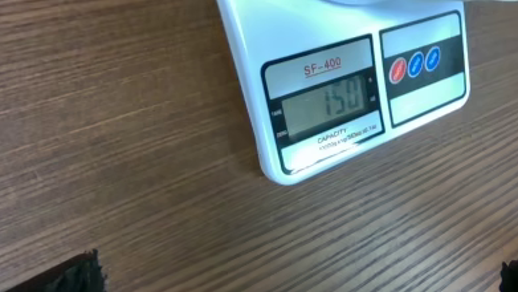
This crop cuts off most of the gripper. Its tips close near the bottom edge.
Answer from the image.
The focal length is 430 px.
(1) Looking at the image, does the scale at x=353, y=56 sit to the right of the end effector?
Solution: Yes
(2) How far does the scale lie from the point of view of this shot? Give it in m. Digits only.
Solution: 0.22
